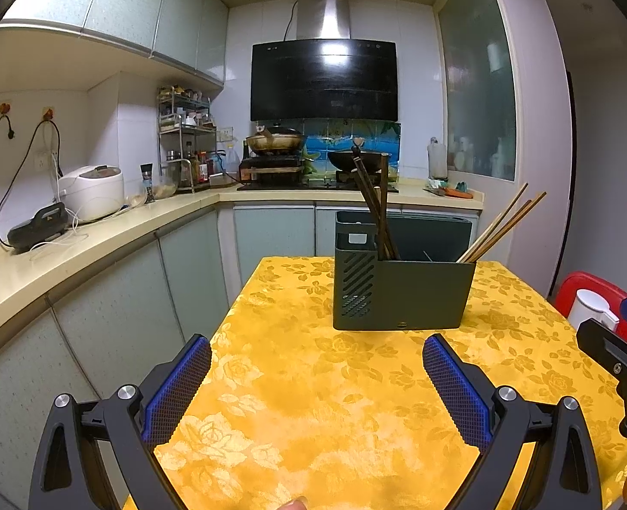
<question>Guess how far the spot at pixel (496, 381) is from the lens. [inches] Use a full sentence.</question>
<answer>Judging by eye, the spot at pixel (496, 381) is 9.9 inches from the camera.</answer>
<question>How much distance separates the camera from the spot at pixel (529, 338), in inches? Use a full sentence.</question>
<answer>Seen from the camera, the spot at pixel (529, 338) lies at a depth of 12.5 inches.</answer>
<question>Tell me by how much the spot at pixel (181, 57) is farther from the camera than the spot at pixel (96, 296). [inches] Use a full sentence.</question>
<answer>The distance from the camera to the spot at pixel (181, 57) exceeds that to the spot at pixel (96, 296) by 17.9 inches.</answer>
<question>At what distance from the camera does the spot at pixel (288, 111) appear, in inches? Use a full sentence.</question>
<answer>The spot at pixel (288, 111) has a depth from the camera of 53.2 inches.</answer>
